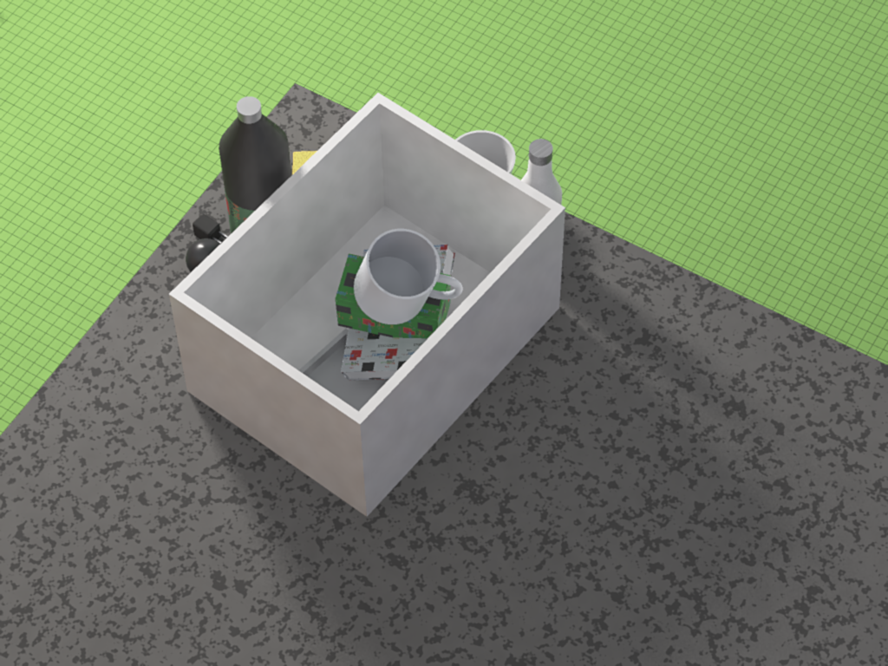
The front-to-back separation from point column 351, row 333 back to point column 794, row 36 is 1.50 metres.
Looking through the camera, the mug at pixel column 400, row 277 is about 2.87 metres away.
The straight-line distance between point column 369, row 365 and point column 351, row 333 is 0.06 metres.
Seen from the camera, the plug at pixel column 207, row 228 lies at a depth of 3.07 metres.
From the plug at pixel column 207, row 228 to point column 406, row 549 it is 0.54 metres.
From the viewpoint of this photo, point column 68, row 475 is 2.89 metres away.
